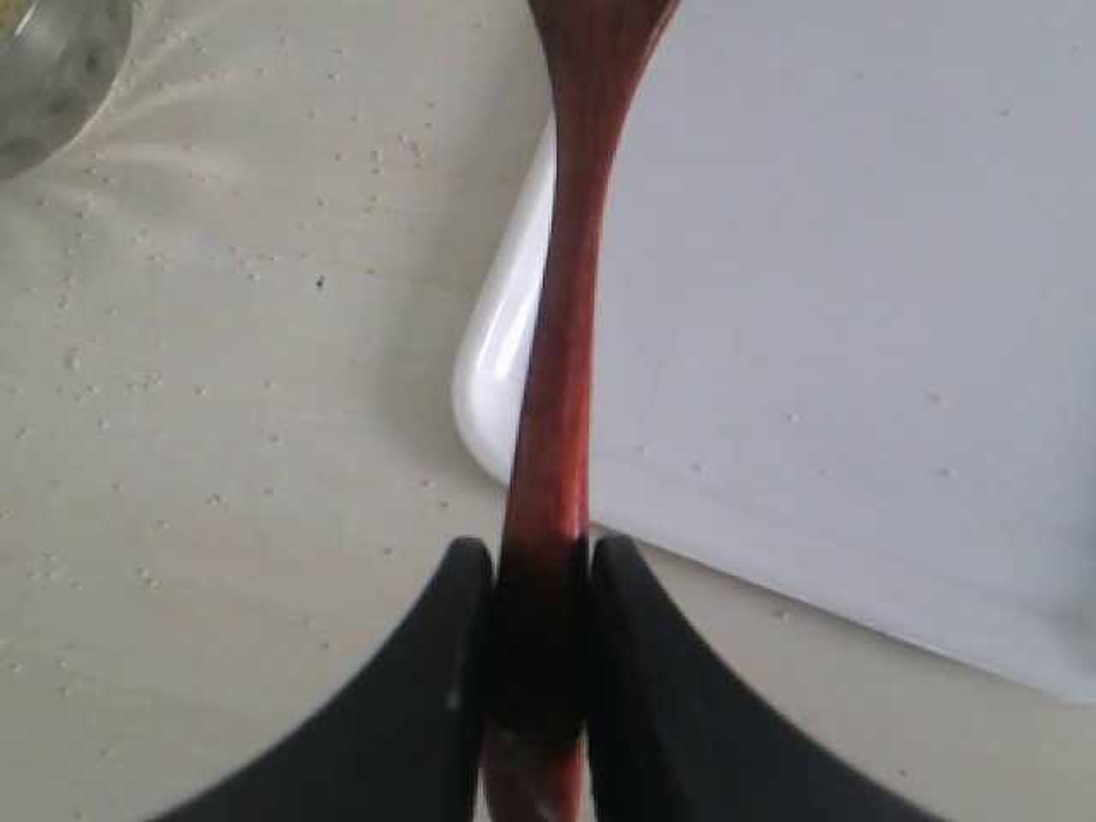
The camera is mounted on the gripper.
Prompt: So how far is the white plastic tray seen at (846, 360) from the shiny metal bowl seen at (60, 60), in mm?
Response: 234 mm.

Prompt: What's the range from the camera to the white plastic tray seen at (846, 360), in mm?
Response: 234 mm.

